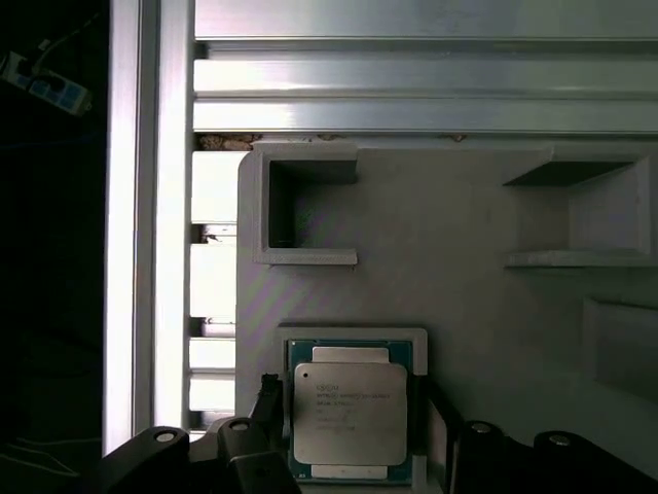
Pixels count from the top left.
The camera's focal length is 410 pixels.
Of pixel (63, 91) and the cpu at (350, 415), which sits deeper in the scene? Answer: pixel (63, 91)
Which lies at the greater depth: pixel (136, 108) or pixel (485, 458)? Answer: pixel (136, 108)
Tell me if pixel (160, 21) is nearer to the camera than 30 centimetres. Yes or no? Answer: yes
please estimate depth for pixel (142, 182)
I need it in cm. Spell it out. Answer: eighteen centimetres
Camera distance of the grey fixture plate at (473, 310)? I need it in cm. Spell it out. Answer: sixteen centimetres
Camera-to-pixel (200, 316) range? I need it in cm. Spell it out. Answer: eighteen centimetres
